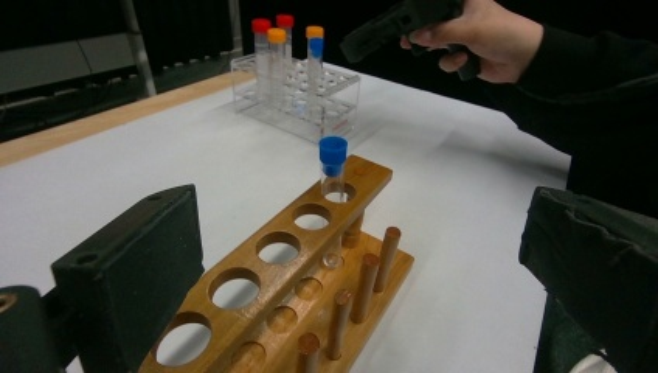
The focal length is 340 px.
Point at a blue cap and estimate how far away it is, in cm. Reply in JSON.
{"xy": [332, 143], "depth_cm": 19.1}
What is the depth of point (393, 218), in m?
0.327
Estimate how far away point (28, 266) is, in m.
0.256
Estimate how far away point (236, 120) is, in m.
0.469
